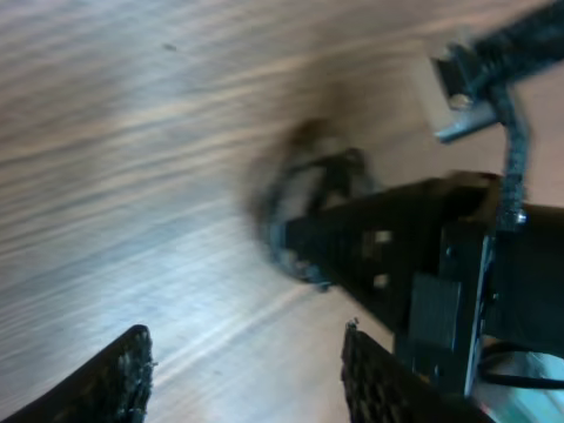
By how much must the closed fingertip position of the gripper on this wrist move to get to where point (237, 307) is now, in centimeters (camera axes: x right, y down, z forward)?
(-2.4, 3.7, 18.5)

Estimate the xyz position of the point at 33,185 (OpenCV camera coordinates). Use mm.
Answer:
(-132, -14, 192)

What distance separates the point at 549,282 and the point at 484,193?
1.66 inches

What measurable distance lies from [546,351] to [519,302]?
2.4 cm

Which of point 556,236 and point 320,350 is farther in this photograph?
point 320,350

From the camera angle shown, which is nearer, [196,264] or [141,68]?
[141,68]

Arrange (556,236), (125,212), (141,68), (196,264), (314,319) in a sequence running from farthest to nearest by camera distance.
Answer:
(314,319)
(196,264)
(125,212)
(141,68)
(556,236)

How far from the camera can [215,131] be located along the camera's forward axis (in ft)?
0.75

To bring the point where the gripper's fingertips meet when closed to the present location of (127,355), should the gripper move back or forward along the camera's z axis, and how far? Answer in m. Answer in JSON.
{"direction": "back", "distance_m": 0.021}

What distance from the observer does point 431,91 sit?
153 mm

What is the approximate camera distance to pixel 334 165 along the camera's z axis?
10.84 inches

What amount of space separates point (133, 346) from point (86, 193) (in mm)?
154

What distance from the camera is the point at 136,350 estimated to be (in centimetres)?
8.0

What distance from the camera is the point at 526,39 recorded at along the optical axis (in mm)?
149

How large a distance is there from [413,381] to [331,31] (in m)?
0.22

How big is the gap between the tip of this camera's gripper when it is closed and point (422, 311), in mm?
80

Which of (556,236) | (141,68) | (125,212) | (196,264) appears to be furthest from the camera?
(196,264)

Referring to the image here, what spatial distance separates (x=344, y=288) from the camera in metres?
0.19

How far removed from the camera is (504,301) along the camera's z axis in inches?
5.82

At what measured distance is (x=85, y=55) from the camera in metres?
0.18

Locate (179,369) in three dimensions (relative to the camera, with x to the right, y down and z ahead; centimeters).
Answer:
(-7.6, 11.6, 27.5)

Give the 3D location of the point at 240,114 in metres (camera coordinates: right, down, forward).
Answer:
(-0.026, -0.059, 0.232)

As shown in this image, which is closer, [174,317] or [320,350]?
[174,317]

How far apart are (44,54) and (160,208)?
0.10 metres

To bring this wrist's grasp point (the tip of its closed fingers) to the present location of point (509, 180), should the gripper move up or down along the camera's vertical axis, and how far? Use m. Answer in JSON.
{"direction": "up", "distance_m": 0.046}

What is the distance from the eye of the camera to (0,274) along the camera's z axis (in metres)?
0.20

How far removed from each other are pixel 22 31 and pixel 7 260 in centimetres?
11.9
